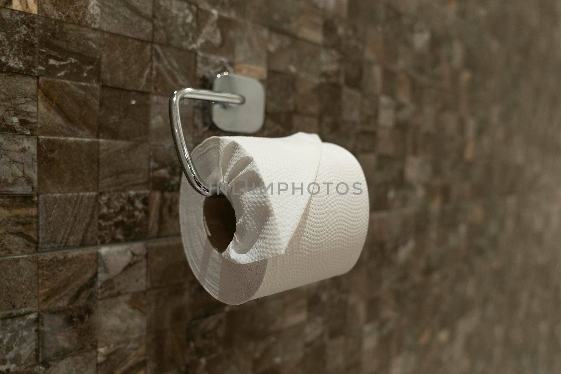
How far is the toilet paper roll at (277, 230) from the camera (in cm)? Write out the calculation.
Opposite edges: (179, 218), (368, 218)
Real span ≈ 17.8 cm
Span in the image = 368 - 179 = 189 px
Focal length ≈ 400 px
Depth = focal length × real span / span in the image = 400 × 17.8 / 189 = 37.7 cm
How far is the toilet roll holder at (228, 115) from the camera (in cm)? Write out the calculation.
Opposite edges: (217, 74), (217, 194)
Real span ≈ 14.4 cm
Span in the image = 194 - 74 = 120 px
Depth = focal length × real span / span in the image = 400 × 14.4 / 120 = 48.0 cm
